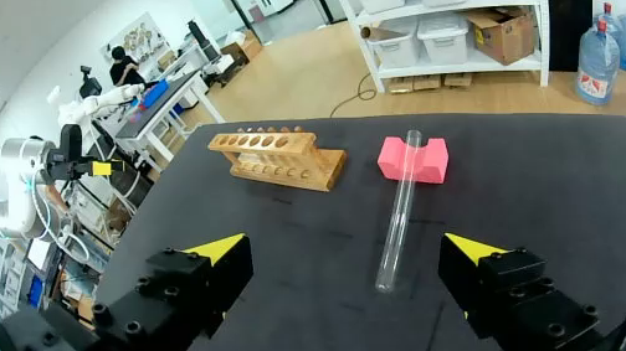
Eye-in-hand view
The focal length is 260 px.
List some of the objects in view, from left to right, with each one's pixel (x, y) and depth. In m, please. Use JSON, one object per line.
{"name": "cardboard box", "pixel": [251, 46], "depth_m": 3.843}
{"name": "wooden test tube rack", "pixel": [263, 154], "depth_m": 0.436}
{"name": "white plastic bin", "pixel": [403, 51], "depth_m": 1.551}
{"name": "pink holder block", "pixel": [431, 160], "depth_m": 0.295}
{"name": "cardboard box", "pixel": [431, 81], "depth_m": 1.654}
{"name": "white plastic bin", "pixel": [444, 37], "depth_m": 1.362}
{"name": "cardboard box", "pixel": [457, 79], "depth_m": 1.555}
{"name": "white metal shelf", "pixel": [477, 61], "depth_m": 1.413}
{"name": "cardboard box", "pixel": [506, 35], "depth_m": 1.168}

